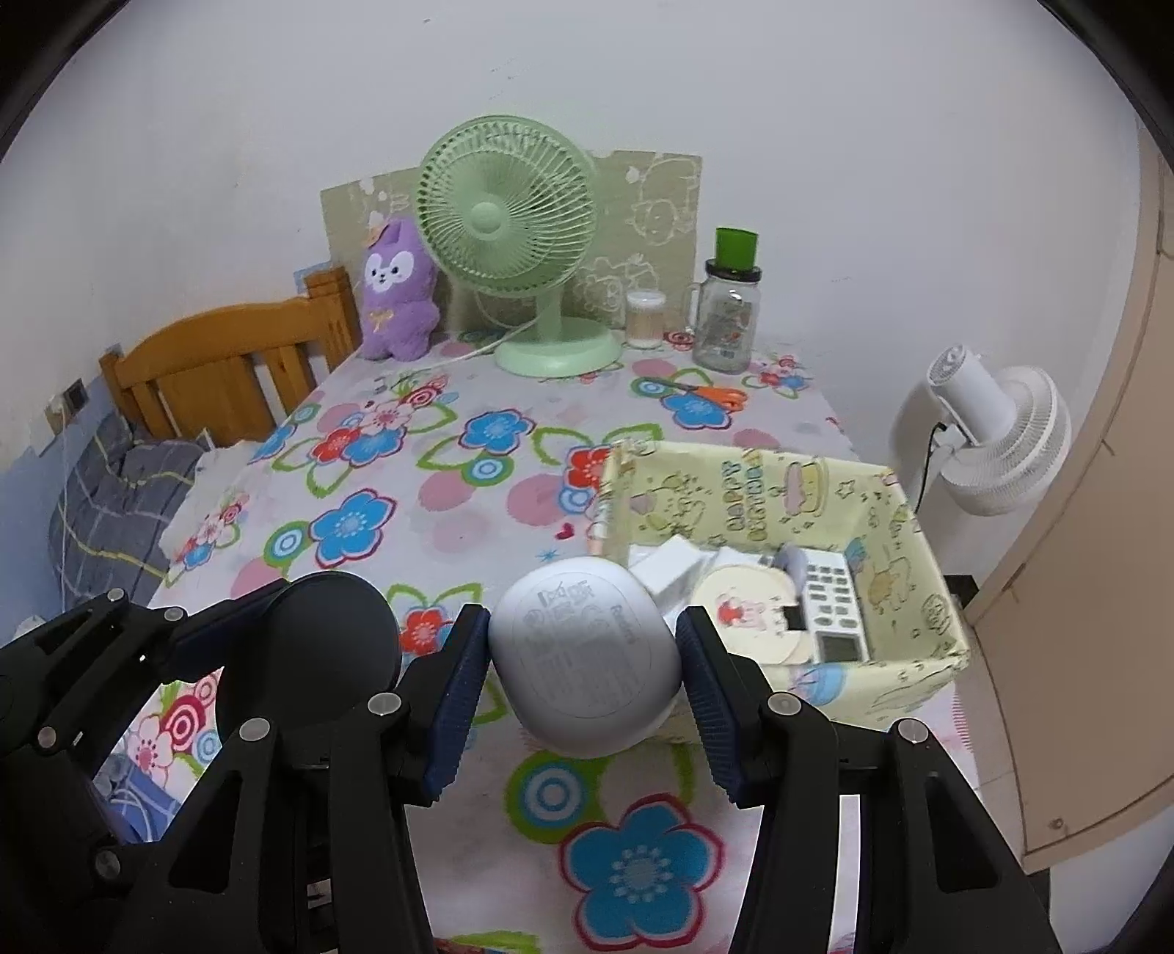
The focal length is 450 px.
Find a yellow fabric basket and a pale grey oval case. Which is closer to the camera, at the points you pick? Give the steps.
Yellow fabric basket: pixel (764, 489), depth ≈ 27.5 cm
Pale grey oval case: pixel (584, 654), depth ≈ 10.3 cm
Compare the depths: 10.3 < 27.5
Closer to the camera: pale grey oval case
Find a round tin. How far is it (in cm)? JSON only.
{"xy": [742, 606], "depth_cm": 24.6}
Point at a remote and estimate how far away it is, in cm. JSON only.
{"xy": [833, 606], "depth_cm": 25.8}
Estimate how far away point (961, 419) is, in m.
0.51
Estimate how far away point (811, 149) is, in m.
0.43
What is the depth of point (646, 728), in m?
0.10
